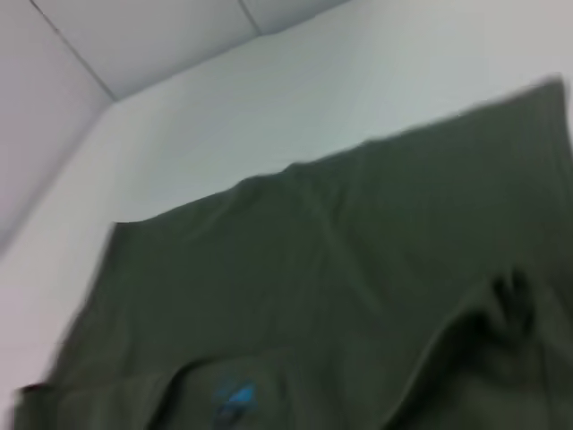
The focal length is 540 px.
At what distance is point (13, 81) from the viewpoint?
956 mm

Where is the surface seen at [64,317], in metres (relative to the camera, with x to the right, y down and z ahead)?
(-0.259, 0.115, 0.624)

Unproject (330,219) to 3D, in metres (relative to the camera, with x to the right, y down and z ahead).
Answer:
(0.034, 0.003, 0.480)

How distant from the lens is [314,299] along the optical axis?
42.1 centimetres

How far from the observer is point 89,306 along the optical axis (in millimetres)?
605

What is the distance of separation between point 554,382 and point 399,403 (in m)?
0.085

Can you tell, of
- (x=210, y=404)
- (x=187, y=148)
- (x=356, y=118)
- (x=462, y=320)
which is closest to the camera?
(x=462, y=320)

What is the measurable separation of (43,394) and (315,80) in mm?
475

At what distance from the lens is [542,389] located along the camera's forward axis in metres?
0.283

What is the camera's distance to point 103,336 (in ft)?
1.795

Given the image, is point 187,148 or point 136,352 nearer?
point 136,352

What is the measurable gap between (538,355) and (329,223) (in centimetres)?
21.8

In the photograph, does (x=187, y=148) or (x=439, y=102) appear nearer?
(x=439, y=102)

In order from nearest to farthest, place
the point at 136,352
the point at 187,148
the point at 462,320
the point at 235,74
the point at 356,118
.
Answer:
the point at 462,320 < the point at 136,352 < the point at 356,118 < the point at 187,148 < the point at 235,74

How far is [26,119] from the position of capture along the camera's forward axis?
0.965m

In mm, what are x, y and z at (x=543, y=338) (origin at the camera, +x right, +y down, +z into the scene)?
(139, 67, 302)

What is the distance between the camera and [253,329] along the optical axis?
0.435 metres

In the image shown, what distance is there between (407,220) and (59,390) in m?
0.364

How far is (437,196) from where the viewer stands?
0.429m

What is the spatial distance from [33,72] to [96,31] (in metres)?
0.134

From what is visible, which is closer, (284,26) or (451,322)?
(451,322)

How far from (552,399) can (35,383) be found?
0.464m

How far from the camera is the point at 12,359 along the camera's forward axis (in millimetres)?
622
